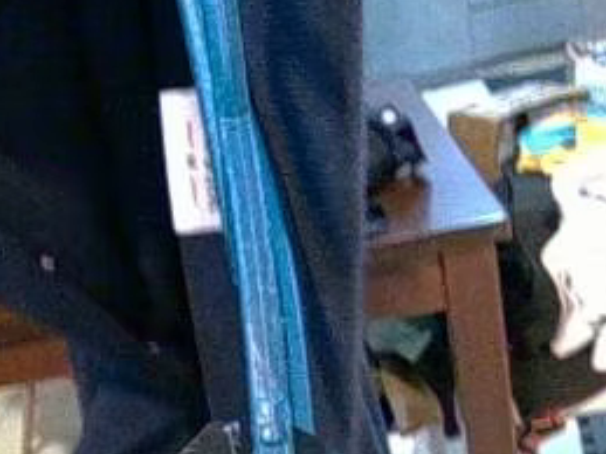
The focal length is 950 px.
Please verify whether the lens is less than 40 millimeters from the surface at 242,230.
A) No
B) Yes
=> A) No
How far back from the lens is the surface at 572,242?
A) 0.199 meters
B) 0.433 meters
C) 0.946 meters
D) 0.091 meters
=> C) 0.946 meters
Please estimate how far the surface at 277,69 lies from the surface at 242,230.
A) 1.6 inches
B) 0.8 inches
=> A) 1.6 inches
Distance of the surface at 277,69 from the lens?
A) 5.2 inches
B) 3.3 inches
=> A) 5.2 inches
